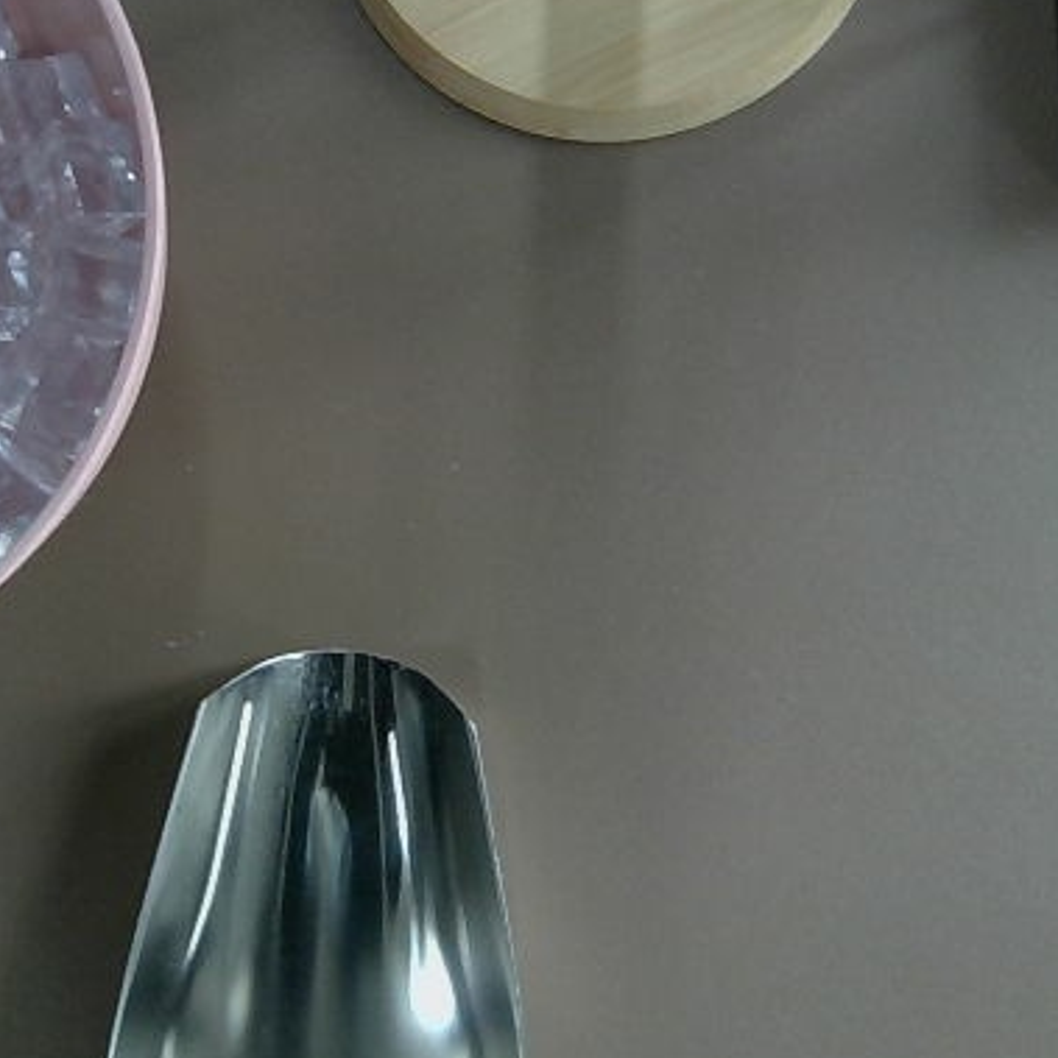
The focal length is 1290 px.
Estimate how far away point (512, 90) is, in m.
0.34
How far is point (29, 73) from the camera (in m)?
0.31
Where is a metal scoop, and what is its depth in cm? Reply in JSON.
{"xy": [322, 975], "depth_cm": 31.4}
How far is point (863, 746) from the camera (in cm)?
33.6
